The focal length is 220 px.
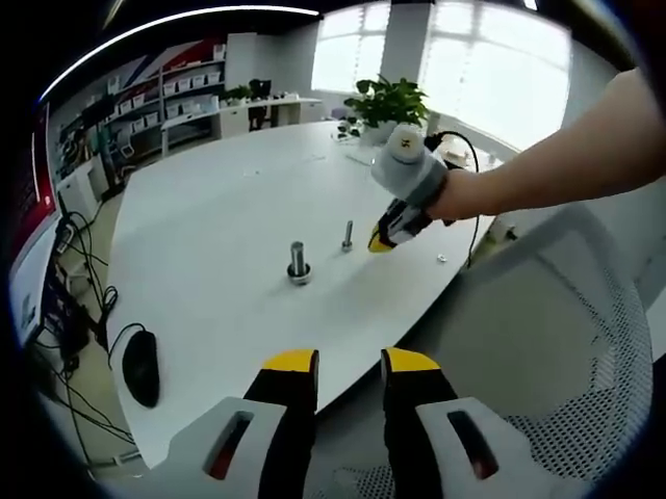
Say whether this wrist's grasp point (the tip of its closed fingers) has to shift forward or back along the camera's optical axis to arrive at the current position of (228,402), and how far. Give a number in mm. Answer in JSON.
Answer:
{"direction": "back", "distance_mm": 69}

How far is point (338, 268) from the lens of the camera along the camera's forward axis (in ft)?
1.18

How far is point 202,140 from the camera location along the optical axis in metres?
3.43

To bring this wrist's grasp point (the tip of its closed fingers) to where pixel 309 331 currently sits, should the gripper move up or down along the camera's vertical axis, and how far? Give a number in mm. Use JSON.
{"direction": "down", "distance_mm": 52}

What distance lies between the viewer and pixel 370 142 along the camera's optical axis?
94.9cm

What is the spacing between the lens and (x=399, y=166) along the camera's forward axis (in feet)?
0.68

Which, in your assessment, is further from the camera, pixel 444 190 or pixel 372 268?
pixel 372 268

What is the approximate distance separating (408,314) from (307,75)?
499.1 cm

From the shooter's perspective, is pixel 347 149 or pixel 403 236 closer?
pixel 403 236

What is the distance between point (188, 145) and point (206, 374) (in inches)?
195.12

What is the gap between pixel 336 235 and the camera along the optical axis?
42.3cm

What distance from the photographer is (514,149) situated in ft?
6.38

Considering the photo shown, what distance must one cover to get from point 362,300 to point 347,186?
1.185ft

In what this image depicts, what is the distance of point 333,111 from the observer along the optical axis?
10.319 feet

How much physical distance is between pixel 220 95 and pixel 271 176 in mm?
3355

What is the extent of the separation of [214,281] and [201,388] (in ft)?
0.57

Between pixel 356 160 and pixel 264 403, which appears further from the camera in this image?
pixel 356 160

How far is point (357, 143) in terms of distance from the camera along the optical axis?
35.95 inches

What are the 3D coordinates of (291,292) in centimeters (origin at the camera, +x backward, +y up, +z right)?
(-31.6, -5.8, -8.1)

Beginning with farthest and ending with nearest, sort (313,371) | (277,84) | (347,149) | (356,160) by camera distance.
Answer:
(277,84) > (347,149) > (356,160) > (313,371)

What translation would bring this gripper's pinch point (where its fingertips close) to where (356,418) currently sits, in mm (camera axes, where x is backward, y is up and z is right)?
(-77, -139, 13)

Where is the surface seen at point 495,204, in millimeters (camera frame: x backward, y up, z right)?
(-203, 55, 167)

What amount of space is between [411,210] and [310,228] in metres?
0.23

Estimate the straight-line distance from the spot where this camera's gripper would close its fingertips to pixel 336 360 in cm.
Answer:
15.1

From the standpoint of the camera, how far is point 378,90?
33.29 inches

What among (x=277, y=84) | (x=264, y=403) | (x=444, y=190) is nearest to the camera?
(x=264, y=403)

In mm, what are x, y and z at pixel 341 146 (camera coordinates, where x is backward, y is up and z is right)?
(-866, 460, -21)
